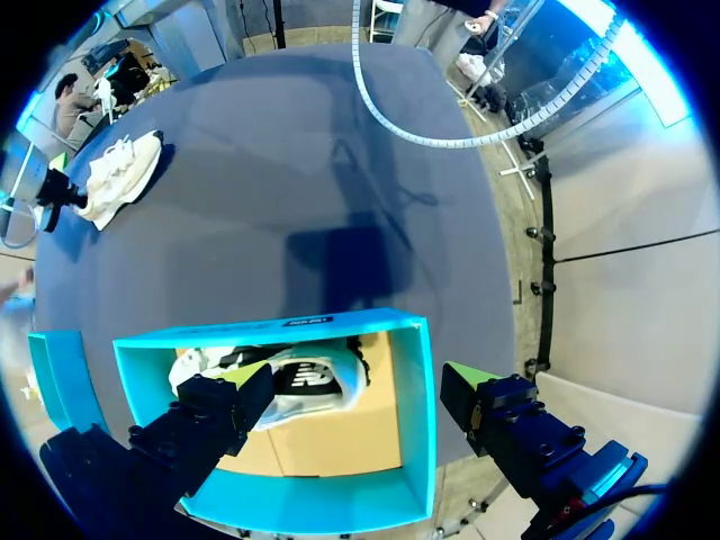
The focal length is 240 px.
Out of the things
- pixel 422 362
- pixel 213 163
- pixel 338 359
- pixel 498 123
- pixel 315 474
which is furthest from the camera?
pixel 498 123

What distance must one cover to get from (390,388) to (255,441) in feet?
0.804

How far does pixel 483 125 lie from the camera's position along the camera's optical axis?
4.274ft

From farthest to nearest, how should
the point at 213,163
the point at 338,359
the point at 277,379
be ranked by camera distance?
the point at 213,163
the point at 277,379
the point at 338,359

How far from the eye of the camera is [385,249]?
350mm

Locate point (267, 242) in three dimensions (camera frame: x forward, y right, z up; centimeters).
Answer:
(33.4, -13.5, 4.9)

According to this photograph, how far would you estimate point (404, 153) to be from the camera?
0.367 metres

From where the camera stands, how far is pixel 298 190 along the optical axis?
1.130ft

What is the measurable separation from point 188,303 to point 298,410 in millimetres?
246

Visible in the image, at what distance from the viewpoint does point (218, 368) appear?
24.5 cm

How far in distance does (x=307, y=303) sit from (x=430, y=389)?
0.205 m

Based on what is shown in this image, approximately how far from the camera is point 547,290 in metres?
1.151

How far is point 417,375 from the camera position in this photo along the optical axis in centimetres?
22.0

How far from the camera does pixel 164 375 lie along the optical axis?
0.256 m

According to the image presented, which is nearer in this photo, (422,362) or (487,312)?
(422,362)

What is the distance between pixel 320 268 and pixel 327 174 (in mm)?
149

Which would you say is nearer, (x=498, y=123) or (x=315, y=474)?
(x=315, y=474)

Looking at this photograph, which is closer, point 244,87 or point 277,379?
point 277,379

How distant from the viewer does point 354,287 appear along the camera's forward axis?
13.42 inches

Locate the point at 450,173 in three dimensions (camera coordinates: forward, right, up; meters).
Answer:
(0.372, 0.164, 0.180)

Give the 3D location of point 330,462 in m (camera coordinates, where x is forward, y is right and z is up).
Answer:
(0.306, -0.047, -0.314)

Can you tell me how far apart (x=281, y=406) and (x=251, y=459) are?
19.8 centimetres

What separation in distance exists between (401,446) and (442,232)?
362 millimetres
